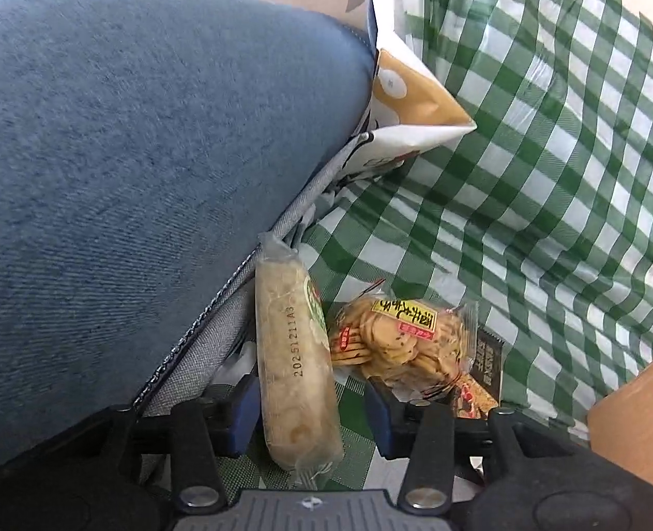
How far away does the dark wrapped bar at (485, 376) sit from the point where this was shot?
0.24 m
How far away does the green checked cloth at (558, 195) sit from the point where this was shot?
0.38 m
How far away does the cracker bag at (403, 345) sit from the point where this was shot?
0.20 m
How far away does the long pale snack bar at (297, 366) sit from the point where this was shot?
0.15 m
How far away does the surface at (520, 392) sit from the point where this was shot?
0.27 m
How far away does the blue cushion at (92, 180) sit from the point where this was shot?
0.07 m
